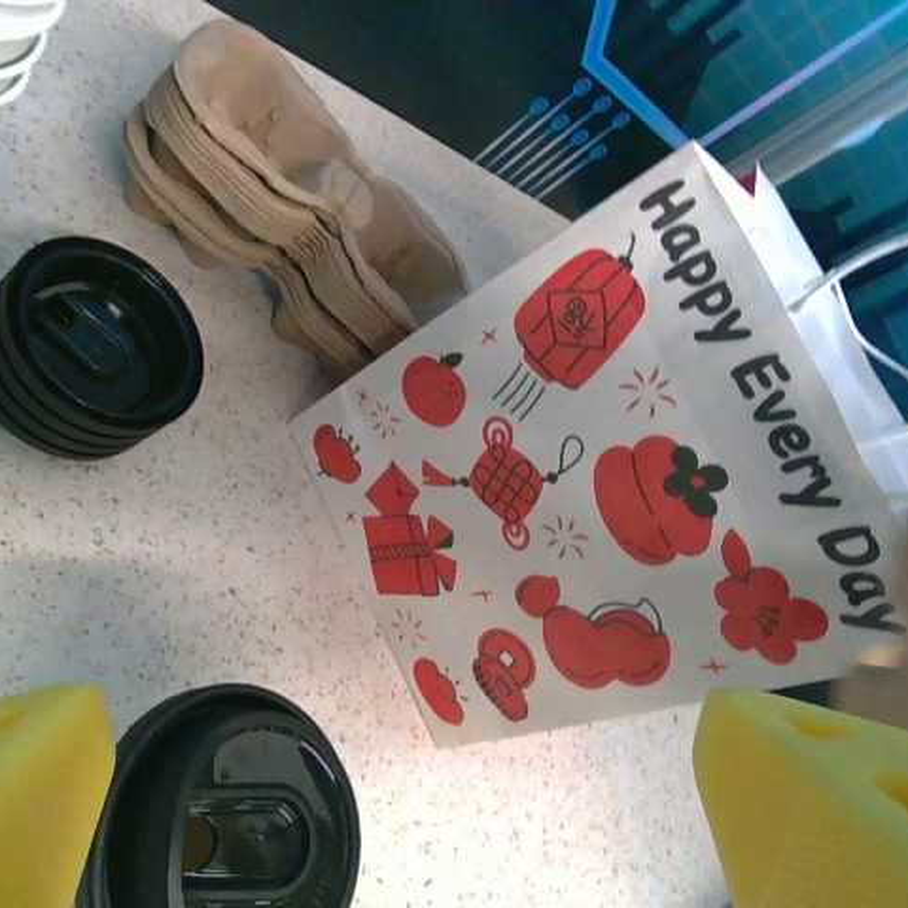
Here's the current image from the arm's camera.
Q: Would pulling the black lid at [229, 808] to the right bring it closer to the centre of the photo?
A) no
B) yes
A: B
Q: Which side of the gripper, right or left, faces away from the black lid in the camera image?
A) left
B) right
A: B
